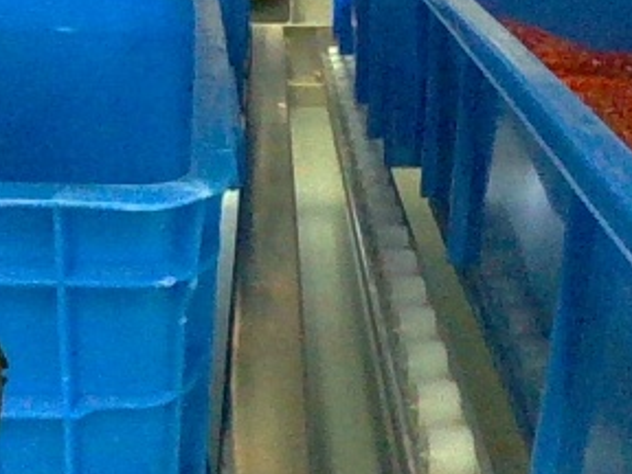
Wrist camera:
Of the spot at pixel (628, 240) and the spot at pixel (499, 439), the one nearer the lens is the spot at pixel (628, 240).
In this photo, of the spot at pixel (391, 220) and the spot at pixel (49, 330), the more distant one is the spot at pixel (391, 220).
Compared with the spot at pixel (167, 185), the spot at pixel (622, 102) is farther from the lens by 287 mm.
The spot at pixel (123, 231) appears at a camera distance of 254 mm.
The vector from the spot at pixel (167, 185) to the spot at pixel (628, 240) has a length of 133 mm.
